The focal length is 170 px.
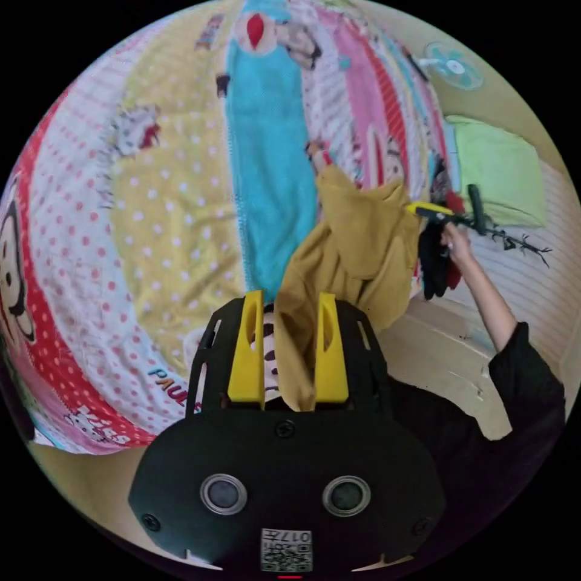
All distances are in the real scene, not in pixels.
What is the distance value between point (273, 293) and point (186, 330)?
0.093 metres

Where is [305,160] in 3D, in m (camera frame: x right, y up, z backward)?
(0.013, 0.150, -0.153)

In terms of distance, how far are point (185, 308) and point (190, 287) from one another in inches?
0.74

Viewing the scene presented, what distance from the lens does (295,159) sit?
0.147 metres

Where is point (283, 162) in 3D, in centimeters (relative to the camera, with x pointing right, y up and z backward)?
(-1.0, 13.3, -14.0)

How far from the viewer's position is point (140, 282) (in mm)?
100

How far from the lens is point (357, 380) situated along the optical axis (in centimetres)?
6.7

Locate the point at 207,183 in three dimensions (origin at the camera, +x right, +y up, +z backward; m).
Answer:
(-0.069, 0.090, -0.109)

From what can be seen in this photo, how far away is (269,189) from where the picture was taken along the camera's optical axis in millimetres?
141

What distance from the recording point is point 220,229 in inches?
4.98

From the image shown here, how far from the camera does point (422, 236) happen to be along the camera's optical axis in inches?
16.06

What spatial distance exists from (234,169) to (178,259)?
0.289 ft

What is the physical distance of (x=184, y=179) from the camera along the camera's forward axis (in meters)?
0.097

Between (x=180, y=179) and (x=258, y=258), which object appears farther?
(x=258, y=258)

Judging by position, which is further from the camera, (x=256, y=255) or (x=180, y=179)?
(x=256, y=255)

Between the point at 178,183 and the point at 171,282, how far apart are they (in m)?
0.078

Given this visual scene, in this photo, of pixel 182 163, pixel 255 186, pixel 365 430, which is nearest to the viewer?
pixel 365 430

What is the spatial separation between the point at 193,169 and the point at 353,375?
6.84 inches

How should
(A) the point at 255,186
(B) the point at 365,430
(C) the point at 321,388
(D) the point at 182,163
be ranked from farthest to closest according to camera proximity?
1. (A) the point at 255,186
2. (D) the point at 182,163
3. (C) the point at 321,388
4. (B) the point at 365,430

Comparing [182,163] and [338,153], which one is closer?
[182,163]

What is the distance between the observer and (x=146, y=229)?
0.093m

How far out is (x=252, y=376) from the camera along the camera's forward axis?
68 mm

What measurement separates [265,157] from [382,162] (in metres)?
0.230
